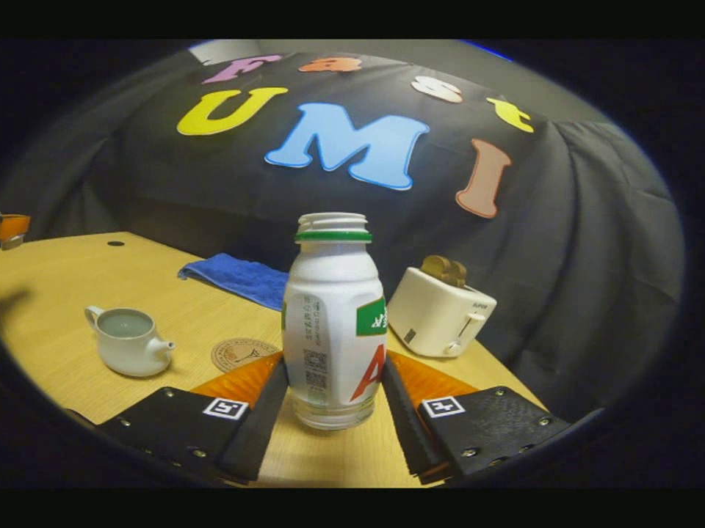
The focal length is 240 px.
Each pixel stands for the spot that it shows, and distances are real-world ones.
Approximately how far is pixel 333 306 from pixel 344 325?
0.01m

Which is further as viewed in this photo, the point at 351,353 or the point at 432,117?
the point at 432,117

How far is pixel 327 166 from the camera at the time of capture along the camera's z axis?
53.6 centimetres

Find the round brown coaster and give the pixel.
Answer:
(243, 353)

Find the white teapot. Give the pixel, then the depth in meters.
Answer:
(127, 345), 0.113 meters

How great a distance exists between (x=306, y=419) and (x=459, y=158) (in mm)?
685

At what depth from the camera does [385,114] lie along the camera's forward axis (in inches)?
20.39

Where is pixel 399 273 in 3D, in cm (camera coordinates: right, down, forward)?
(11.7, 2.4, 59.4)

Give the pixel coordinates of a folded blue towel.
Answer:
(239, 277)

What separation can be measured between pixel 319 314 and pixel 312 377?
4.1 centimetres

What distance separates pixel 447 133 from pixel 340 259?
2.137 ft

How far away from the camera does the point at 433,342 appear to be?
36.5 centimetres

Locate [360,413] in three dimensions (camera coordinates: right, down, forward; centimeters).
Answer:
(0.8, 10.1, 11.9)

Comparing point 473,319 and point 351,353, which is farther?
point 473,319

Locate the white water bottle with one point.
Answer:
[331,308]

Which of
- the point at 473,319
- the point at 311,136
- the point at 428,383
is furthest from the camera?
the point at 311,136

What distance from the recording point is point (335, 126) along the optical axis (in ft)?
1.70

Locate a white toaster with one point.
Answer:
(438,312)

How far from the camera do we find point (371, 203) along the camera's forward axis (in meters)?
0.56

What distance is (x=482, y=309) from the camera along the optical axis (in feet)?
1.18

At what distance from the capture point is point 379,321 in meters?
0.12

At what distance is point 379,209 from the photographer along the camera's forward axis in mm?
561
